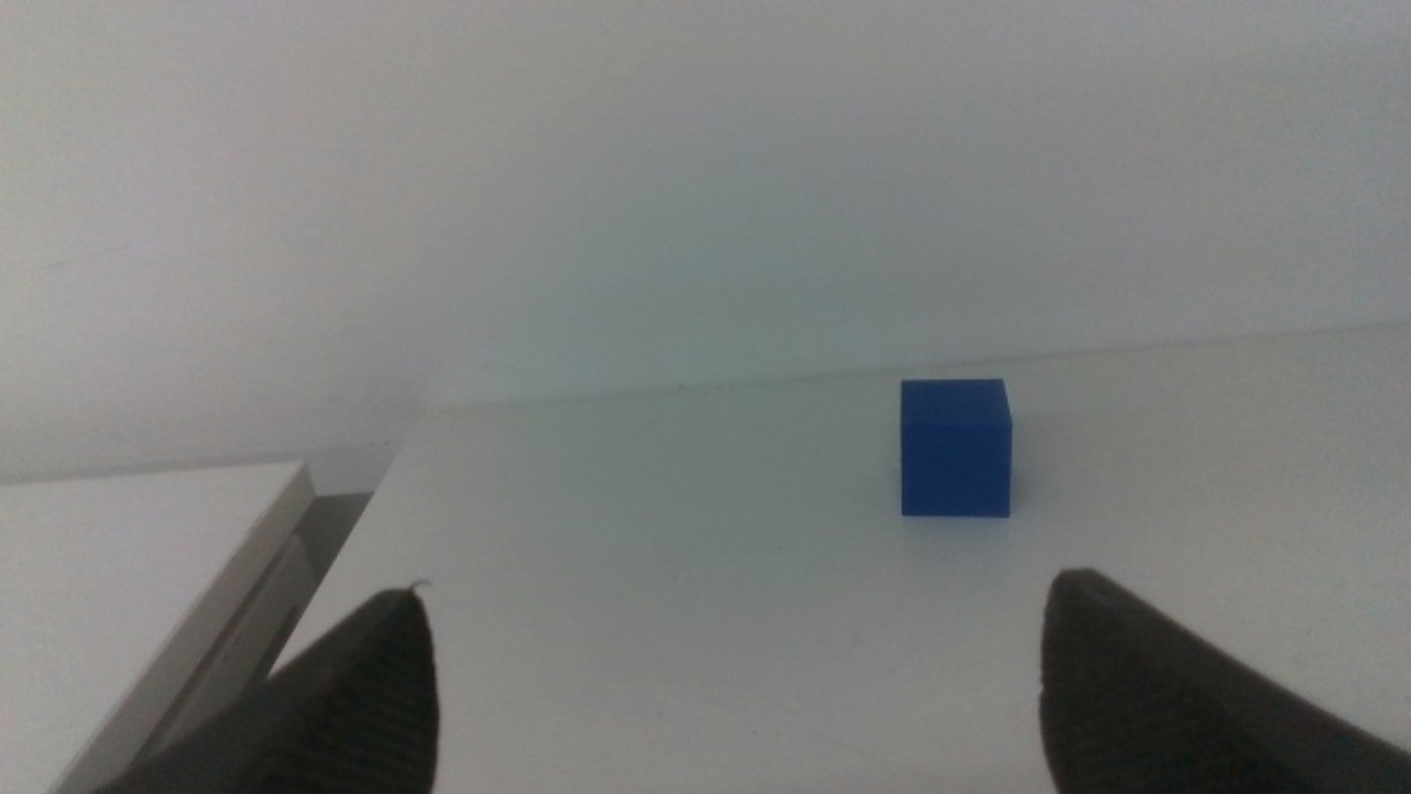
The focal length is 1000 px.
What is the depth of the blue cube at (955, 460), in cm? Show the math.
Actual size ≈ 7.0 cm
Edge pixels: (955, 380), (955, 517)
Size in the image = 517 - 380 = 137 px
Distance from the camera = focal length · actual size / size in the image = 1000 · 7.0 / 137 = 51.1 cm
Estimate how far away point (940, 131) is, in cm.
59.3
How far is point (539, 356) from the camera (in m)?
0.658
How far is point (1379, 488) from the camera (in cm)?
47.2
